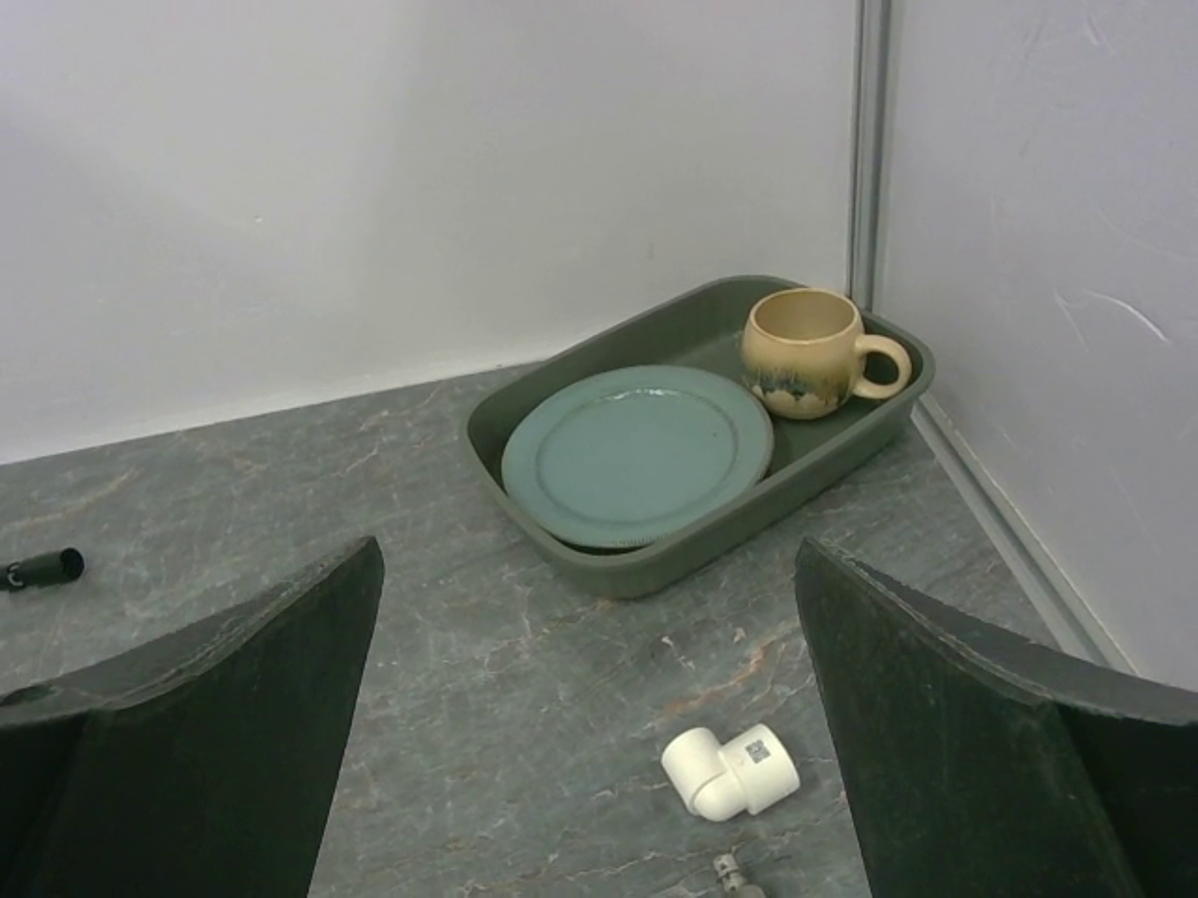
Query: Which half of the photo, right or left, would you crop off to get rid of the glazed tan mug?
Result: right
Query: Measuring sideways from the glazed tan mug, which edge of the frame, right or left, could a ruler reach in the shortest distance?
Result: right
